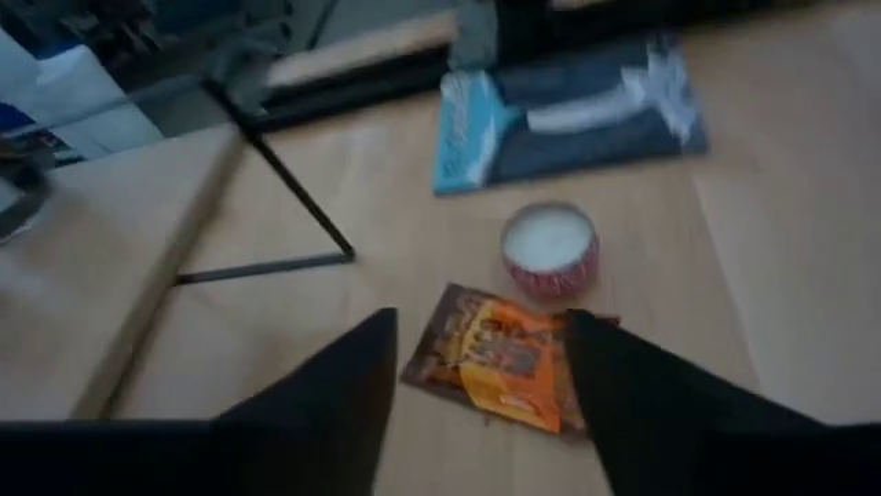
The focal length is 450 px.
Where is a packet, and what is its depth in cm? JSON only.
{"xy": [503, 361], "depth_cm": 26.8}
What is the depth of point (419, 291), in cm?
33.6
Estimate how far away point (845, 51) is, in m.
0.338
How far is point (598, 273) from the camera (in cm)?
29.7
